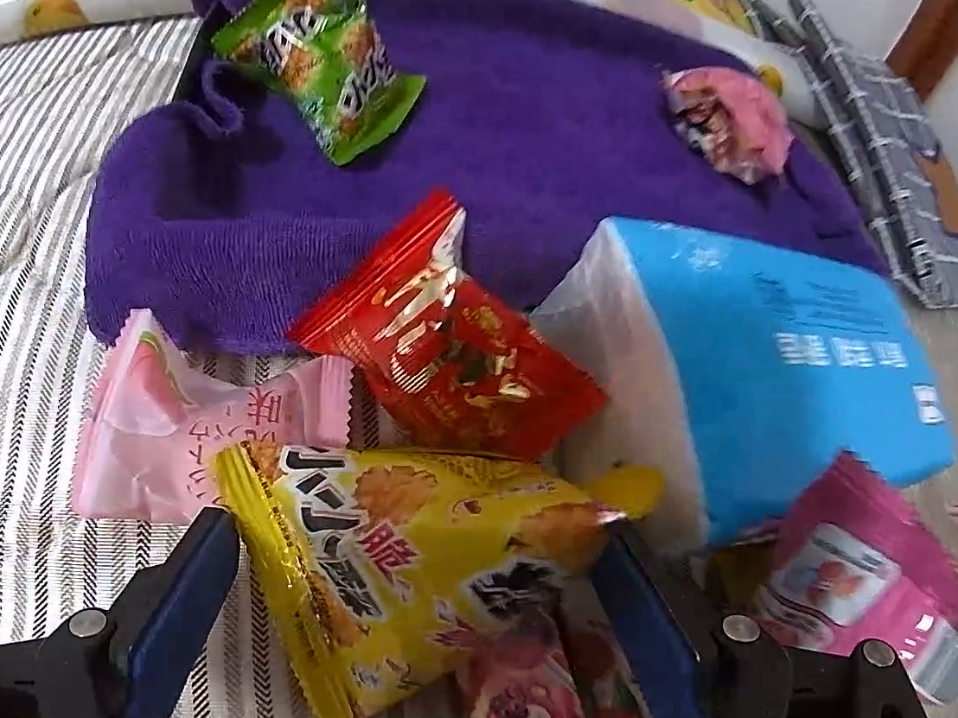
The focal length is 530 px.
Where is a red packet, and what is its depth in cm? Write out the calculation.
Location: (448, 342)
Edge pixels: (363, 258), (541, 456)
Apparent size = √((541 - 363)² + (456 - 258)²) = 266 px
Physical size ≈ 6.8 cm
Depth = focal length · physical size / apparent size = 530 · 6.8 / 266 = 13.5 cm
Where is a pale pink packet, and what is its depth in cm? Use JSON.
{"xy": [180, 428], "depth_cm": 11.4}
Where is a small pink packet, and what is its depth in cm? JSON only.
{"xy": [724, 122], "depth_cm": 21.9}
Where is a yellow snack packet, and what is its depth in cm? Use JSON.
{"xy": [405, 575], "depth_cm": 9.2}
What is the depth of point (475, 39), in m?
0.255
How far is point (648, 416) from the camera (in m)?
0.111
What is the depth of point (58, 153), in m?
0.181
